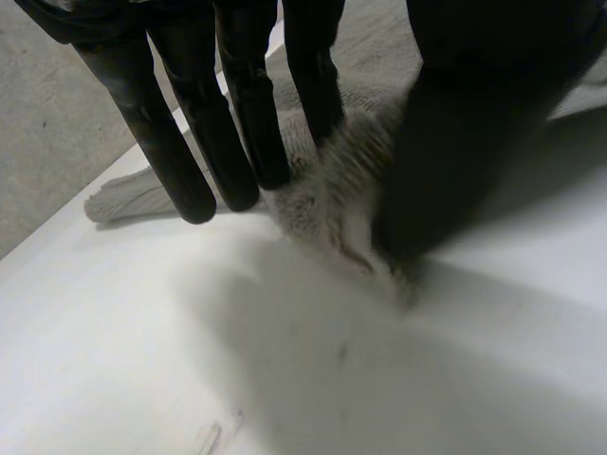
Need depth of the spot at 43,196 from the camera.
About 55.5 cm
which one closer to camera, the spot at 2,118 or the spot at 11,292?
The spot at 11,292
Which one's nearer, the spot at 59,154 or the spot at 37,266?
The spot at 37,266
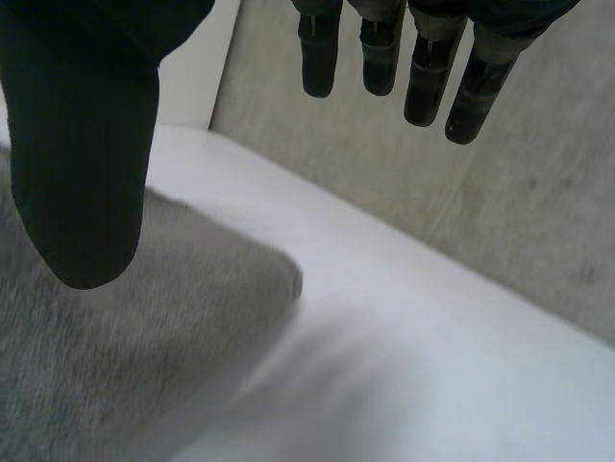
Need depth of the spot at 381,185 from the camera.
About 66.3 cm
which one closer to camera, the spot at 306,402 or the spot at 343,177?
The spot at 306,402
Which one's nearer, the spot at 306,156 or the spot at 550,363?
The spot at 550,363
